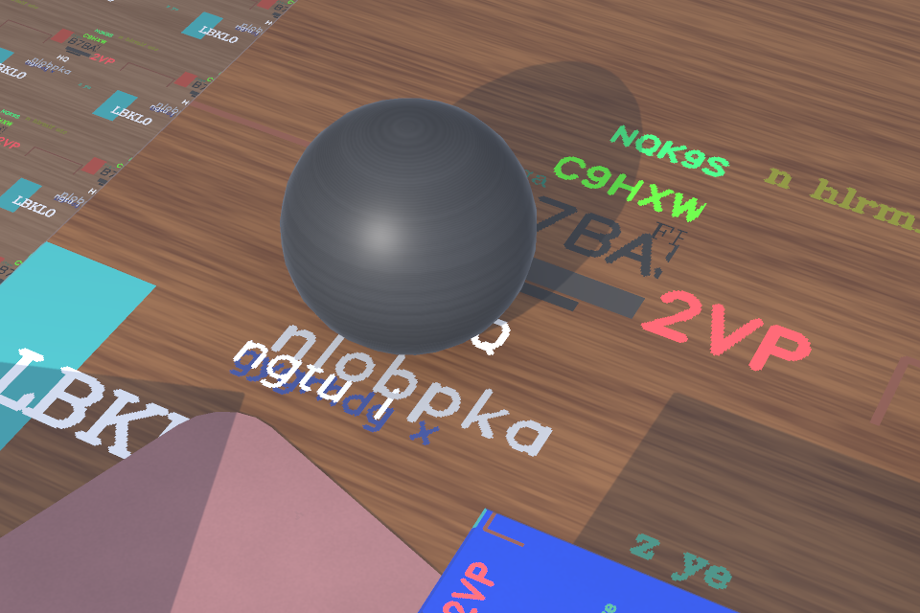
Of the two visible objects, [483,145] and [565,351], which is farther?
[565,351]

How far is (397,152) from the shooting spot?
356 millimetres

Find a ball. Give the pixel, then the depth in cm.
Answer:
[408,226], 35.2 cm

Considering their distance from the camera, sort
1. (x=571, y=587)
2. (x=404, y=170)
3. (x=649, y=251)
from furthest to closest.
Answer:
(x=649, y=251)
(x=404, y=170)
(x=571, y=587)

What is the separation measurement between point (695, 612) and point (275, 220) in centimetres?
18.4

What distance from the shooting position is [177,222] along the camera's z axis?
1.388 ft

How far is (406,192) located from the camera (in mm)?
353

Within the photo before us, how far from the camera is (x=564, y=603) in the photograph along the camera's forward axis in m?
0.277

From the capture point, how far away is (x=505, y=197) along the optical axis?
362mm

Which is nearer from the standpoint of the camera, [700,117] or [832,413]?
[832,413]

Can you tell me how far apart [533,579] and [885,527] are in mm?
110

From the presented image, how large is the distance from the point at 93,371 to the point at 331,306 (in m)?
0.061

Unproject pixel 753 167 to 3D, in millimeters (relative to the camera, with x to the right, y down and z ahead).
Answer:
(75, -36, 441)

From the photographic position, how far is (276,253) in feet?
1.364

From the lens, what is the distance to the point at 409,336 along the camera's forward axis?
0.366m

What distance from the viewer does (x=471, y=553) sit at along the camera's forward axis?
0.284 meters

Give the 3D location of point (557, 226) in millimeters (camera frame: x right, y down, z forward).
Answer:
(24, -20, 424)

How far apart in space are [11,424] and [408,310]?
92 mm
